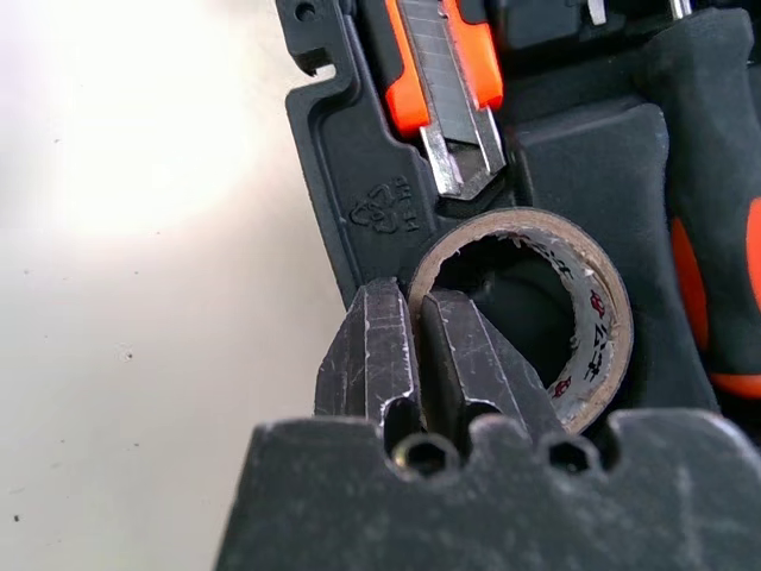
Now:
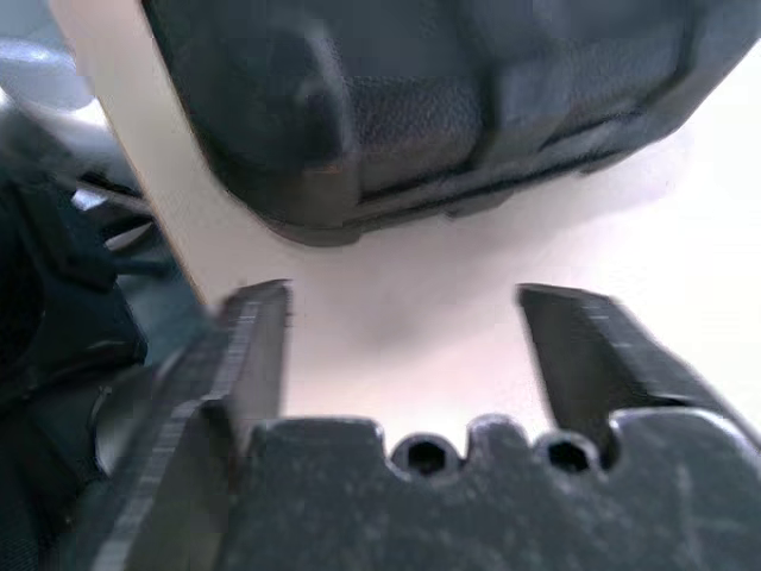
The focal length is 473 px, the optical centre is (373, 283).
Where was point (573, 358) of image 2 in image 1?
on the gripper
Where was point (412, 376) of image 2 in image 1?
out of view
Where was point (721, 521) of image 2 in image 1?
on the gripper
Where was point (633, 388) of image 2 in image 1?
on the gripper
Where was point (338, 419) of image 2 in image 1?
on the gripper
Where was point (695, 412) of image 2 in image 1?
on the gripper
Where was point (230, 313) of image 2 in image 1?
on the gripper
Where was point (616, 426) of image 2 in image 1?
on the gripper
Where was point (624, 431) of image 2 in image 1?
on the gripper
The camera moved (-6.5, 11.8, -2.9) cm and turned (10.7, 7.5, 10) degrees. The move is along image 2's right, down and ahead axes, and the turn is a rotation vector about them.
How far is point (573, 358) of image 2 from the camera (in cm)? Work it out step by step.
Match in image 1: it moves with the camera, so can't triangulate
Depth by eye ≈ 8.3 cm
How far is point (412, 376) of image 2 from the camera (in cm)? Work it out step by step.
Match in image 1: out of view, so can't triangulate
Depth by eye ≈ 13.9 cm
